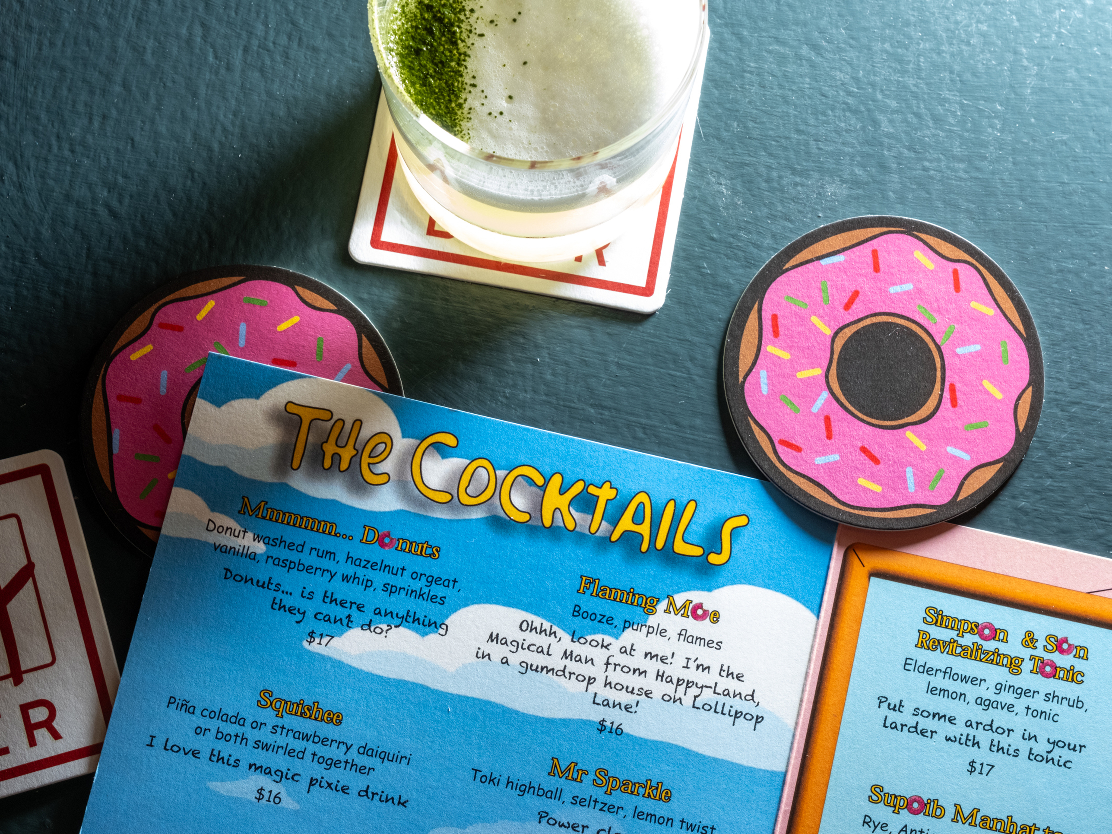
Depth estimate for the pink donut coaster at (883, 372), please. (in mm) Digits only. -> 295
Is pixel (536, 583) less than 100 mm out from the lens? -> no
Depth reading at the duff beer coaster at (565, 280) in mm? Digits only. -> 300
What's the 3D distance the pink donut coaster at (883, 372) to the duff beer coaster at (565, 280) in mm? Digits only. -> 98
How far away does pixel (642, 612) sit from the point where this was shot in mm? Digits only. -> 293
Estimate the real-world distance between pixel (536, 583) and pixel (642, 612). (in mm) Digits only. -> 32
